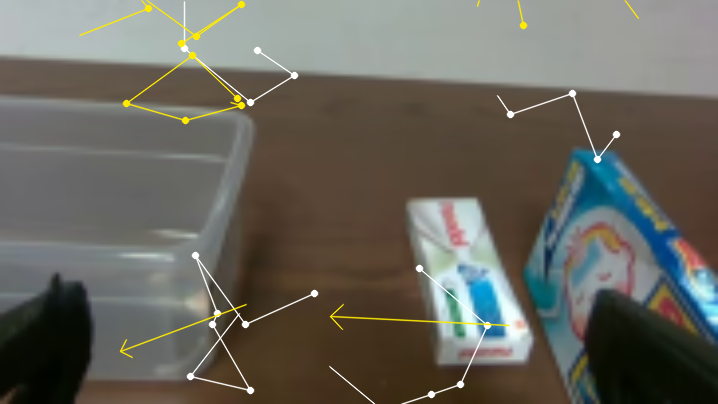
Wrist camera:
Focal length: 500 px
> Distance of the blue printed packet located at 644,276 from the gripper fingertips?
7.6 inches
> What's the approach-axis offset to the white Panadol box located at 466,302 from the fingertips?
5.9 inches
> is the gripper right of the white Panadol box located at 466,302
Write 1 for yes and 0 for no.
0
